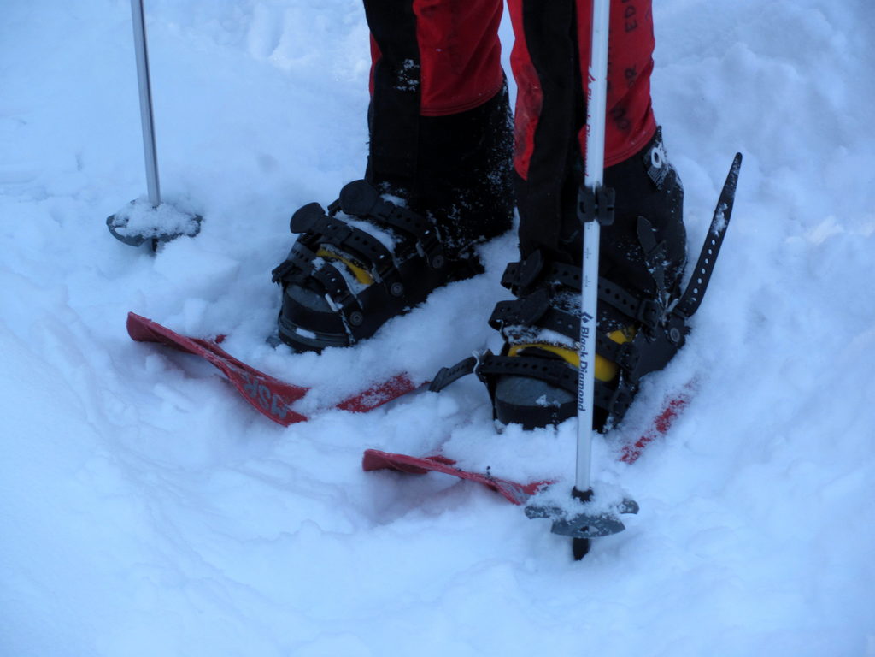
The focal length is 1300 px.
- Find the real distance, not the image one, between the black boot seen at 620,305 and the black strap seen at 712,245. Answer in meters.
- roughly 0.12 m
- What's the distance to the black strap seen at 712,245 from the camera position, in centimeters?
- Roughly 114 cm from the viewpoint.
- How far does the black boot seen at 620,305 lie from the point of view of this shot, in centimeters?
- Approximately 108 cm.
